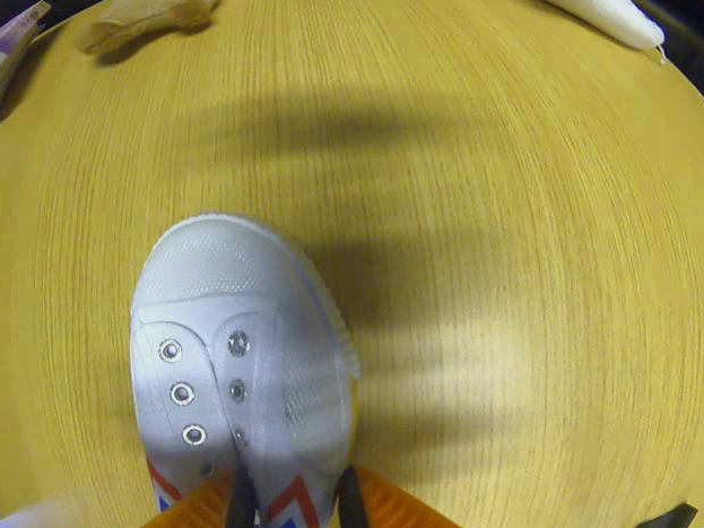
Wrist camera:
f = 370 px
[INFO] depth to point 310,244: 6.5 inches.
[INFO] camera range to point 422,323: 6.0 inches.
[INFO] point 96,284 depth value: 6.9 inches.
